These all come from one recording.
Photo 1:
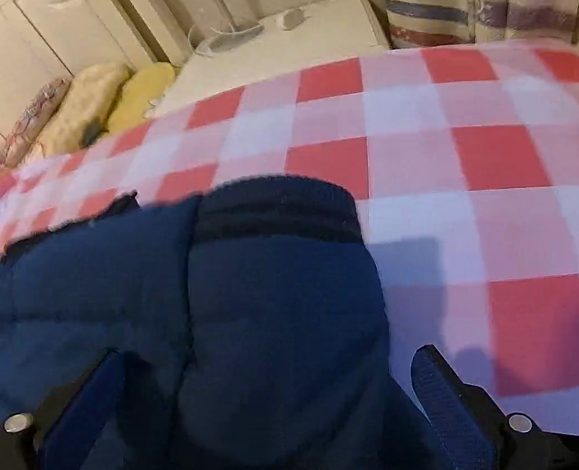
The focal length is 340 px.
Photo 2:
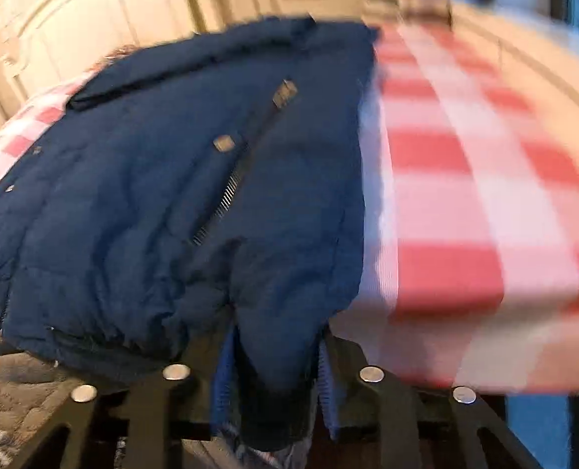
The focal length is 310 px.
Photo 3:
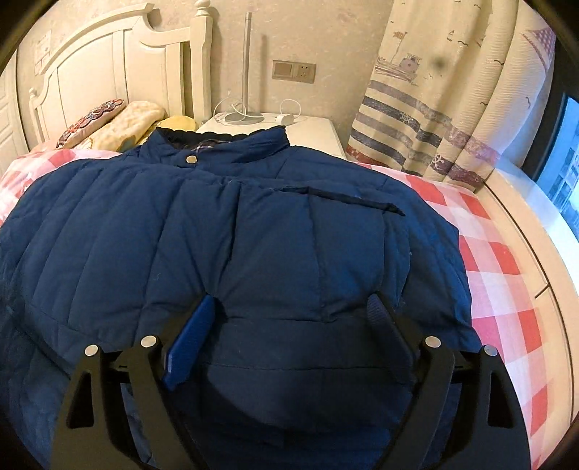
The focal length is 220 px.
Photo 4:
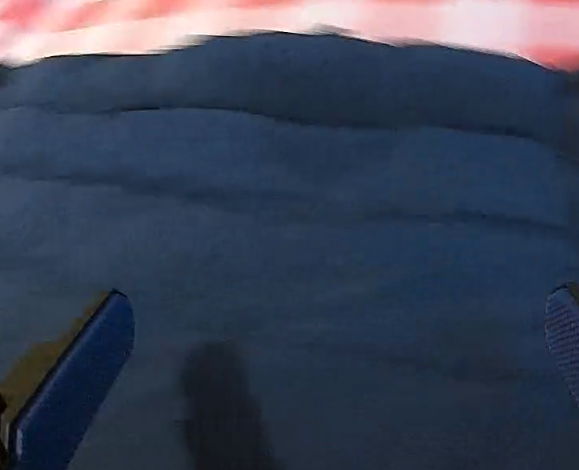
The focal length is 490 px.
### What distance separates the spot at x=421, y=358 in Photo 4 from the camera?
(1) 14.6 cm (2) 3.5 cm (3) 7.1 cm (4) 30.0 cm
(1)

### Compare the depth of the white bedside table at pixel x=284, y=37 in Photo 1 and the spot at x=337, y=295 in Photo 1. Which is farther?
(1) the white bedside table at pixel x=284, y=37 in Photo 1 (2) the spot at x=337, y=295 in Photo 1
(1)

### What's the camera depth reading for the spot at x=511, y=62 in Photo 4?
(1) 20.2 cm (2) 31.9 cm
(1)

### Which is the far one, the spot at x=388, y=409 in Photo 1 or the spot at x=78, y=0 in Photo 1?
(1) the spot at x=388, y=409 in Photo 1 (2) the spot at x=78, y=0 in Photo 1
(2)

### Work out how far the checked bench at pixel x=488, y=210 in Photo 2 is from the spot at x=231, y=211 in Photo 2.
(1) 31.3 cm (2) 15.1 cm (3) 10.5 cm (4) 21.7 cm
(2)

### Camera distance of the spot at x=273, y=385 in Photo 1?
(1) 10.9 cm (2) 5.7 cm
(1)

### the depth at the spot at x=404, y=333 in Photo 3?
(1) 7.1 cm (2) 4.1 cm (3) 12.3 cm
(1)

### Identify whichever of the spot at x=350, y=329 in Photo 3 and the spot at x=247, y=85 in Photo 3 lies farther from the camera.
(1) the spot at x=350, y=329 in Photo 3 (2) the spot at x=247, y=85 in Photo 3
(2)

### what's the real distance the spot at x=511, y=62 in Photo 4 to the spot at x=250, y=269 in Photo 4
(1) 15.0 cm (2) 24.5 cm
(1)

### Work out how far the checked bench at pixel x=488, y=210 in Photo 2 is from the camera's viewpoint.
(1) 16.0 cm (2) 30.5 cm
(1)

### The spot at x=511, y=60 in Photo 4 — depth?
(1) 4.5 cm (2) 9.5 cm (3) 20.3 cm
(3)

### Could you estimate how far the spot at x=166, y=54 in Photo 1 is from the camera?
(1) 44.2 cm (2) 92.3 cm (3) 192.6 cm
(2)

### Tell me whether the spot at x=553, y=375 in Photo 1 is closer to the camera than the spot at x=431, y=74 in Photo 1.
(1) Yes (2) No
(1)

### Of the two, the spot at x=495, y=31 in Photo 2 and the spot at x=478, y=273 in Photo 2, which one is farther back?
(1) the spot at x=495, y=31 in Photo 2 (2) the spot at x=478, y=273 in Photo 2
(1)

